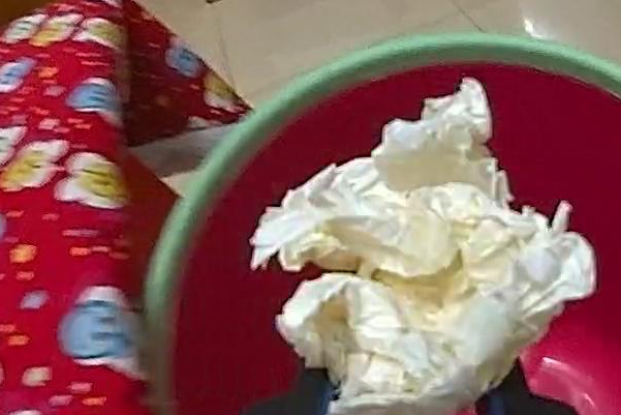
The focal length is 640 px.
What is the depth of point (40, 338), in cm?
20.1
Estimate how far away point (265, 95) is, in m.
1.246
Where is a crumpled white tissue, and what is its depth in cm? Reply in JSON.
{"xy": [421, 289], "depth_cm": 10.3}
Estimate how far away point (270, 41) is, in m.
1.372
